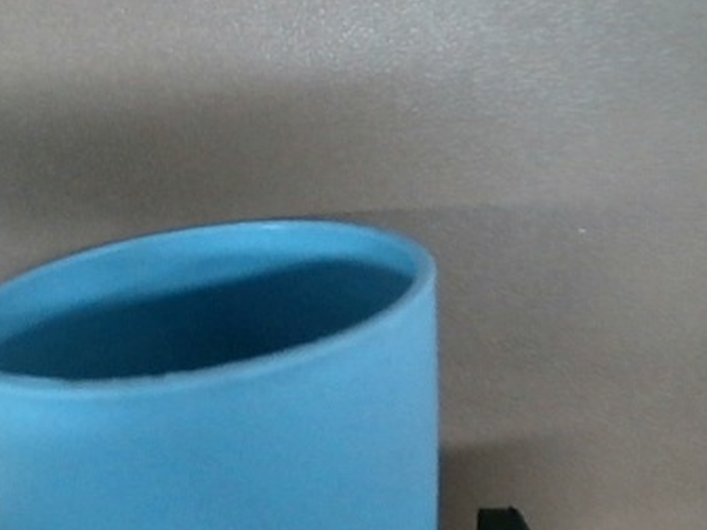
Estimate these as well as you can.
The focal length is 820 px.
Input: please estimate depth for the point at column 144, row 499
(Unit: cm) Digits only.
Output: 10.6
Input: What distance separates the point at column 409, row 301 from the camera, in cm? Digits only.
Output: 11.8
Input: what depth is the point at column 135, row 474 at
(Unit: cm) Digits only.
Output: 10.5
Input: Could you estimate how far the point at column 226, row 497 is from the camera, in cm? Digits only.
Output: 10.8
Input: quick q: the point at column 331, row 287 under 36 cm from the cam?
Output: yes
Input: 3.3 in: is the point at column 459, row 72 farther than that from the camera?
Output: yes
